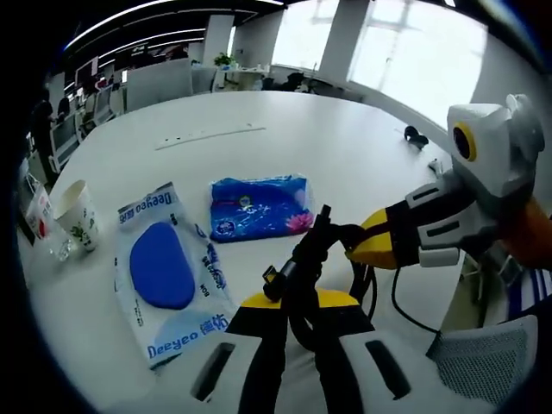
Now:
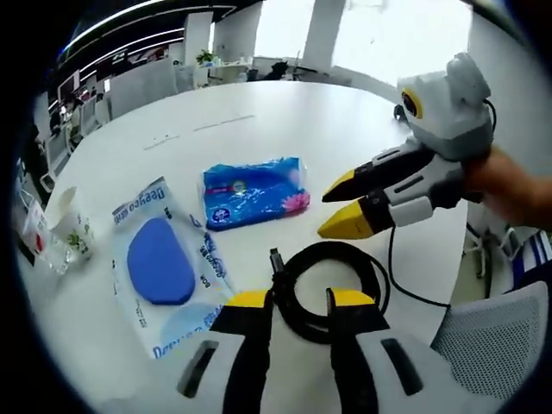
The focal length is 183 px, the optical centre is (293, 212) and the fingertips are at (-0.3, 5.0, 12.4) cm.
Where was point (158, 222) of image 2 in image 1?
[163, 226]
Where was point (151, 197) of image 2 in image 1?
[158, 200]
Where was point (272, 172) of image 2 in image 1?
[279, 190]
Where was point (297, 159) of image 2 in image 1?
[304, 179]
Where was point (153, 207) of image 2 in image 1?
[159, 211]
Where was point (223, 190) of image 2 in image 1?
[230, 203]
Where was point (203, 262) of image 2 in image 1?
[204, 272]
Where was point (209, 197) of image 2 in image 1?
[215, 209]
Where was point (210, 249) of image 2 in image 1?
[213, 260]
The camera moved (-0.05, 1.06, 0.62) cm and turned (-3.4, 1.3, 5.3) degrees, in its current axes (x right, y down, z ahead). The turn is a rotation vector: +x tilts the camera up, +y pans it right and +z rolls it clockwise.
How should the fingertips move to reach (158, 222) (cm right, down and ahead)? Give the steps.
In image 1: (163, 226)
Lens distortion: too large to triangulate
Estimated depth ~ 17.5 cm
Right of the camera ~ -16.3 cm
Down from the camera ~ 1.1 cm
From the fingertips = (right, down, depth) - fingertips = (-16.3, 1.1, 17.5) - (-0.3, 5.0, 12.4) = (-16.0, -3.9, 5.1) cm
Is that point where the fingertips would close? no
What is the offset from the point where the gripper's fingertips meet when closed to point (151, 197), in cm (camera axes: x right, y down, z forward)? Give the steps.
In image 1: (158, 200)
Lens distortion: too large to triangulate
Estimated depth ~ 18.8 cm
Right of the camera ~ -19.0 cm
Down from the camera ~ -2.1 cm
From the fingertips = (right, down, depth) - fingertips = (-19.0, -2.1, 18.8) - (-0.3, 5.0, 12.4) = (-18.7, -7.1, 6.4) cm
Is that point where the fingertips would close? no
